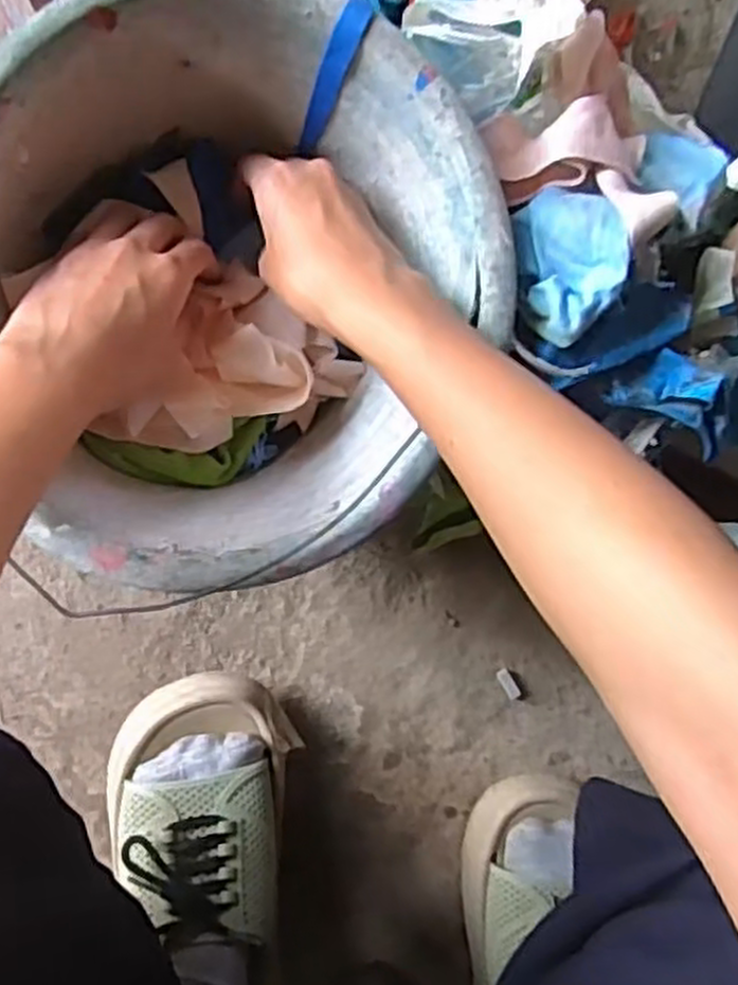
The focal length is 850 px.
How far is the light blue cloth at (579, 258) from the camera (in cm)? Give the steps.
Opposite edges: (565, 188), (565, 349)
Real span: about 7.2 cm
Span in pixels = 349 - 188 = 161 px
Depth = focal length * real span / span in pixels = 850 * 7.2 / 161 = 38.0 cm
